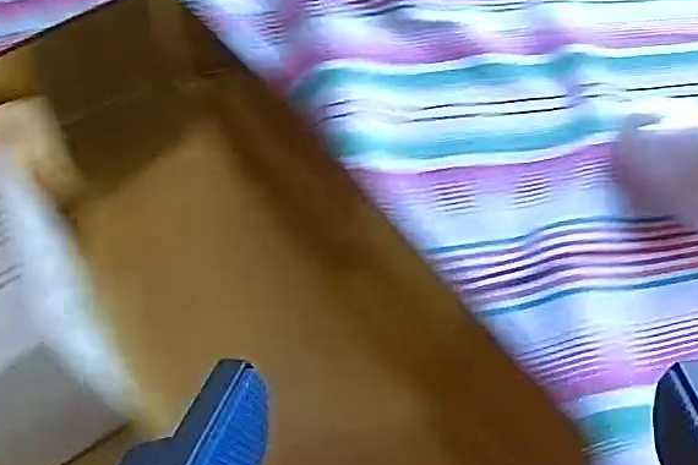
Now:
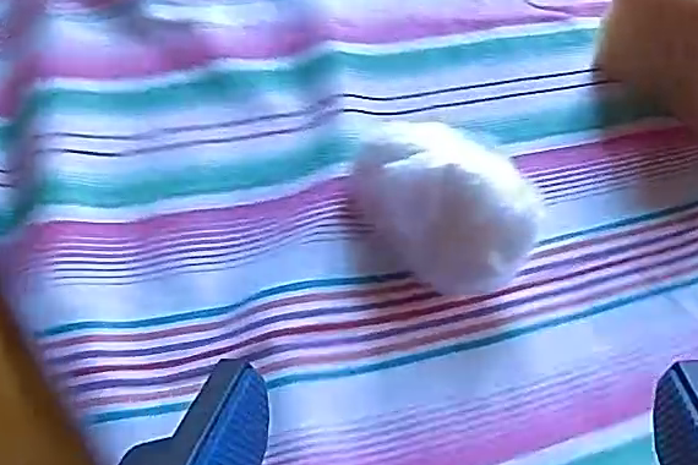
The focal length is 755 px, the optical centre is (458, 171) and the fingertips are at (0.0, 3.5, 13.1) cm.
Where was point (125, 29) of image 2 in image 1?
[393, 26]
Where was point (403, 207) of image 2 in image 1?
[658, 160]
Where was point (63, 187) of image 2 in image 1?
[358, 144]
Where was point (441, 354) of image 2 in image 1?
[695, 278]
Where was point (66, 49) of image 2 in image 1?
[343, 39]
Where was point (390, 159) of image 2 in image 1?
[643, 124]
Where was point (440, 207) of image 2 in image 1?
[689, 159]
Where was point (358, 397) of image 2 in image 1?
[633, 306]
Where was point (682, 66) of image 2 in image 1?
out of view
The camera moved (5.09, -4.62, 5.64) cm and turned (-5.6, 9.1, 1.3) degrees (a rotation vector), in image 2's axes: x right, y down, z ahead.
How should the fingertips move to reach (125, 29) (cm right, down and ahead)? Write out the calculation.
Match in image 1: (393, 26)
Lens distortion: too large to triangulate
Depth: about 29.6 cm
Right of the camera: about -14.2 cm
Down from the camera: about -6.0 cm
From the fingertips = (right, down, depth) - fingertips = (-14.2, -6.0, 29.6) - (0.0, 3.5, 13.1) = (-14.2, -9.5, 16.5) cm
Is that point where the fingertips would close? no
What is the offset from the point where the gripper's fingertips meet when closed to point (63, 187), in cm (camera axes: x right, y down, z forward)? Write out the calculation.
Match in image 1: (358, 144)
Lens distortion: too large to triangulate
Depth: about 23.9 cm
Right of the camera: about -13.9 cm
Down from the camera: about 0.6 cm
From the fingertips = (right, down, depth) - fingertips = (-13.9, 0.6, 23.9) - (0.0, 3.5, 13.1) = (-13.9, -2.9, 10.8) cm
Is that point where the fingertips would close? no
